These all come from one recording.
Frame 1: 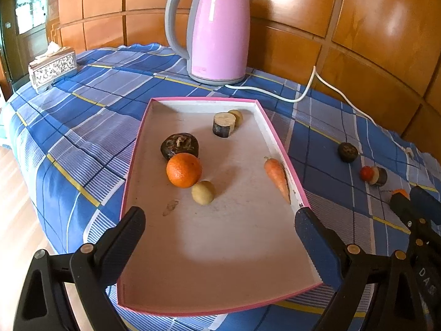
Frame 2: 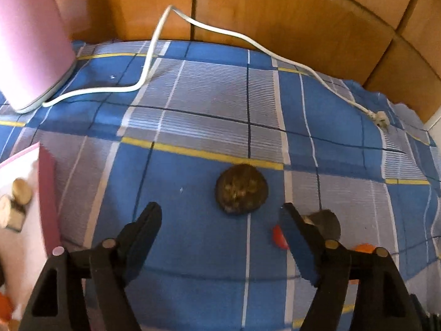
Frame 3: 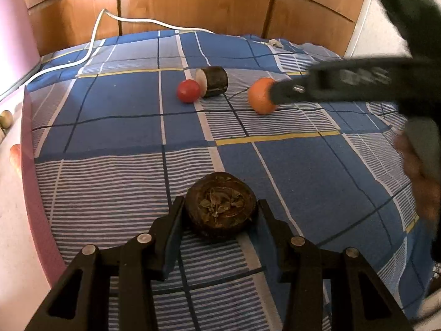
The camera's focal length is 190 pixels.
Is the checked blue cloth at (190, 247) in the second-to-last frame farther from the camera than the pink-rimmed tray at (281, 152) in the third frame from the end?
no
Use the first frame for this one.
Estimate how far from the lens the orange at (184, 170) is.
7.5 inches
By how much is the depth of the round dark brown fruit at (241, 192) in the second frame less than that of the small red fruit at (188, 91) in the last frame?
1.8 inches
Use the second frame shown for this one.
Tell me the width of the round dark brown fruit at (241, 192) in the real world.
1.7 inches
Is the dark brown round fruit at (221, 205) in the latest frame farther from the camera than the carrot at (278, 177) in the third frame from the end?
no
